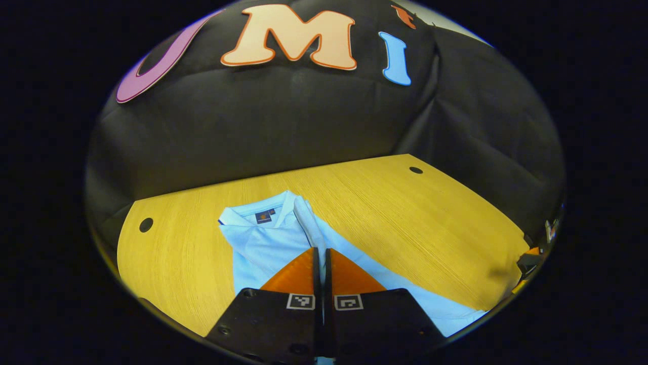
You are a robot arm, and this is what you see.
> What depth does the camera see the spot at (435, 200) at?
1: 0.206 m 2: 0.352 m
2
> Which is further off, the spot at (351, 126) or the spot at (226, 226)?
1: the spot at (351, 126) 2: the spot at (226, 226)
1
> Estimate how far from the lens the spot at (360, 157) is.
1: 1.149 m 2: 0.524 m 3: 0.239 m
2
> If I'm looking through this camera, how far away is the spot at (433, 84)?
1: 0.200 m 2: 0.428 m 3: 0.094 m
2
